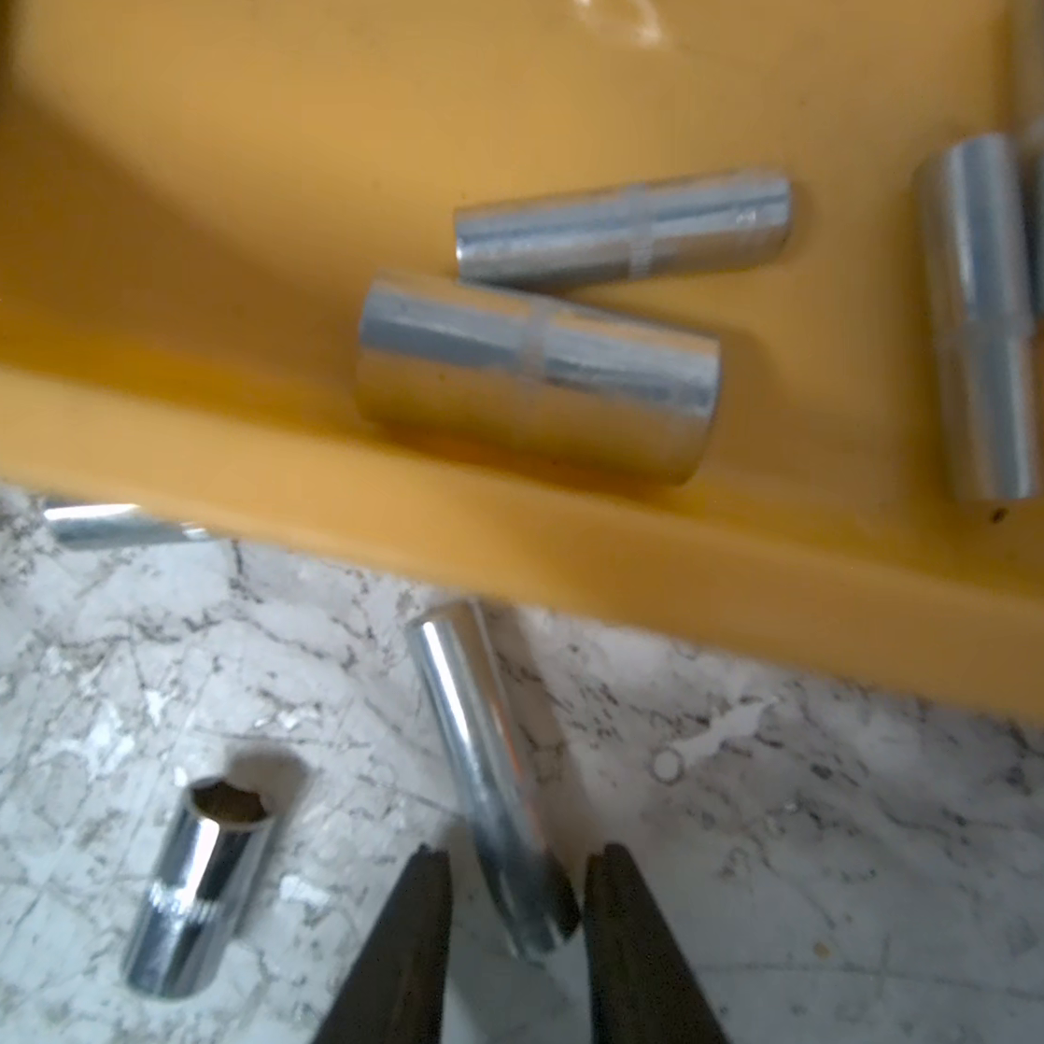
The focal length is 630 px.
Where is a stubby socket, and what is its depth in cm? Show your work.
Position in the image: (203, 883)
Edge pixels: (153, 875), (247, 909)
Size in pixels = √((247 - 153)² + (909 - 875)²) = 100 px
True size ≈ 1.4 cm
Depth = focal length · true size / size in pixels = 630 · 1.4 / 100 = 8.8 cm
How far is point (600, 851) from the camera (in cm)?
9.8
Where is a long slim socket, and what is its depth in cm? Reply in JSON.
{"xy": [487, 767], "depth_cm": 9.3}
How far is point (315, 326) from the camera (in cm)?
9.9
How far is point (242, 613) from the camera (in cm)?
10.1
